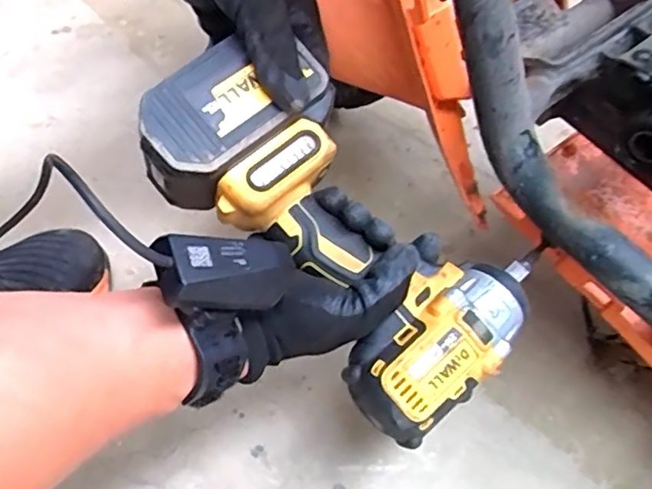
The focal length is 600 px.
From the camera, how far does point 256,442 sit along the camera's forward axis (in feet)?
1.470

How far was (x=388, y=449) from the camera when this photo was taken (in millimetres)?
449

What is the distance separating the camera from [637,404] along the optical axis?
481 mm

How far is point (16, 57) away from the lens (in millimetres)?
788

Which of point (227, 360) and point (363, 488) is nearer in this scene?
point (227, 360)

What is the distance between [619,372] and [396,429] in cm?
24.8

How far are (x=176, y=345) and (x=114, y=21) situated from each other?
722mm

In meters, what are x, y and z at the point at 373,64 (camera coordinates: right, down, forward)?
(0.034, -0.129, 0.430)

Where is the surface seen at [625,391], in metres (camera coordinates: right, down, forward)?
(0.236, 0.117, 0.488)

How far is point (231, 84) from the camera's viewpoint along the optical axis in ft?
1.177

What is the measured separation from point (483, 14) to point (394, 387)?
0.693 feet

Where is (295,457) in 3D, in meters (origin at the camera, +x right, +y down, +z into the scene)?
(-0.023, 0.158, 0.442)

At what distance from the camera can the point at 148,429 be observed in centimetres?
45.7

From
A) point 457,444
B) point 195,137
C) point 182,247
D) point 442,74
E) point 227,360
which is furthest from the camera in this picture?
point 457,444

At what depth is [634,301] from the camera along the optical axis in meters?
0.364

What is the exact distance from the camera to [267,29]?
34.3 cm

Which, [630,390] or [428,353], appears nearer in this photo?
[428,353]

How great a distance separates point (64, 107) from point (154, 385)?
0.547 metres

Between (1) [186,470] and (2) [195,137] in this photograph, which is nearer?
(2) [195,137]

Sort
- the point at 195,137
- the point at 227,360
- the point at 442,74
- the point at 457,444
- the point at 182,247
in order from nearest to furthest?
the point at 182,247, the point at 227,360, the point at 195,137, the point at 442,74, the point at 457,444

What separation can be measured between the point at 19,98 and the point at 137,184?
0.784 ft

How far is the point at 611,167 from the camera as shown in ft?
1.546

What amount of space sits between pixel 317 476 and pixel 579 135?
0.319 m
